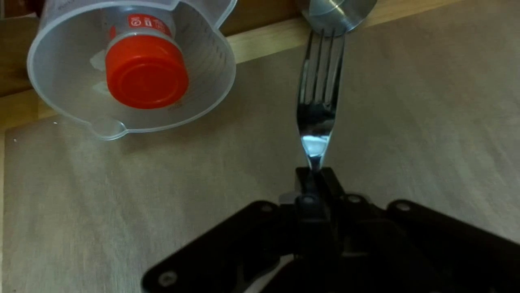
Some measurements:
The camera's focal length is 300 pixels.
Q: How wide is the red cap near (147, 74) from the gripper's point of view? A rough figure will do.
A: ~5 cm
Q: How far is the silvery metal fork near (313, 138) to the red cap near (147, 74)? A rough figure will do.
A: ~12 cm
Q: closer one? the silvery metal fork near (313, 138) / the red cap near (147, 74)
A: The silvery metal fork
